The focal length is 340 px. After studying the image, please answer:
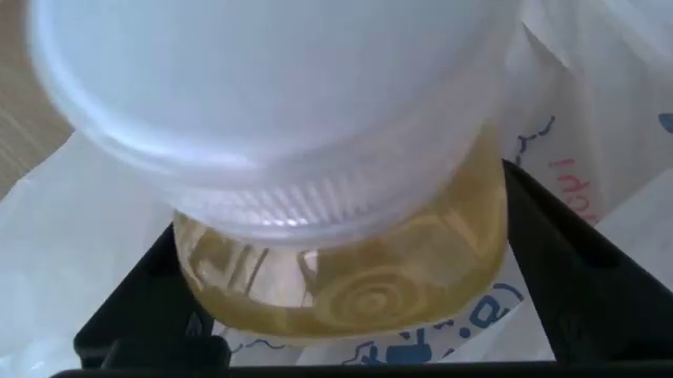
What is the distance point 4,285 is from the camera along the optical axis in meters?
0.125

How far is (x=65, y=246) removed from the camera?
5.51 inches

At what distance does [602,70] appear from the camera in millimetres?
125

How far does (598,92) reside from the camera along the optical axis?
0.128 meters

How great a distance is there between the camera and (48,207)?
5.46 inches

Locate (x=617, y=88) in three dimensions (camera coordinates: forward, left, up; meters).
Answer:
(0.121, -0.103, 0.036)

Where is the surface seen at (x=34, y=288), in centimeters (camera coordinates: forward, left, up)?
(13.0, 11.5, -3.9)

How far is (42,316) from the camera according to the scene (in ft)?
0.424

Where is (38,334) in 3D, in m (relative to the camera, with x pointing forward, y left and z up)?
(0.127, 0.112, -0.056)

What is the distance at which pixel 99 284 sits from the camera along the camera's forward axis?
14.6 cm

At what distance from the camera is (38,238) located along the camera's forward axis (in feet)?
0.439

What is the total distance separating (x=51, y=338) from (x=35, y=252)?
0.112 ft

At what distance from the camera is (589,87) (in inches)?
5.17
